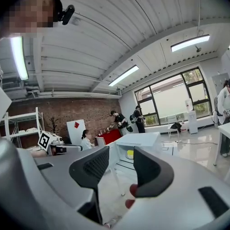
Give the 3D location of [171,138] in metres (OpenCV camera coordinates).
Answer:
(2.079, 0.893, 1.933)

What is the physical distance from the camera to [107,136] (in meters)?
2.713

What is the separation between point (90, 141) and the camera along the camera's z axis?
2.693 meters

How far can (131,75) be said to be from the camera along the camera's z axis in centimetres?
263.6

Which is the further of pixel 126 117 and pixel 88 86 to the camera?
pixel 126 117

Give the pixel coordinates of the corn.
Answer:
[130, 154]

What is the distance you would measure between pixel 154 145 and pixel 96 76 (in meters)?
2.678

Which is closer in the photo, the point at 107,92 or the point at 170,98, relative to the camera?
the point at 170,98

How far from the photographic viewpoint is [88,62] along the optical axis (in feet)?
5.111

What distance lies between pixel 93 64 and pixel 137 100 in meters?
2.930

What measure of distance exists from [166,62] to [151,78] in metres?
1.011

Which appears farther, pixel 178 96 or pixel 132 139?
pixel 178 96

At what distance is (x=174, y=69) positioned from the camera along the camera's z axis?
1874 millimetres

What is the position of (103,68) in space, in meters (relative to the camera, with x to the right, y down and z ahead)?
(-0.399, -1.484, 1.953)

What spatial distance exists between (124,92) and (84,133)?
321.4cm

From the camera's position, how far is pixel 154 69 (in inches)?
88.60

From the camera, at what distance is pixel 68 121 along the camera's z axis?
2.315 meters

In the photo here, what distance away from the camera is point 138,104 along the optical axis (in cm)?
369.9
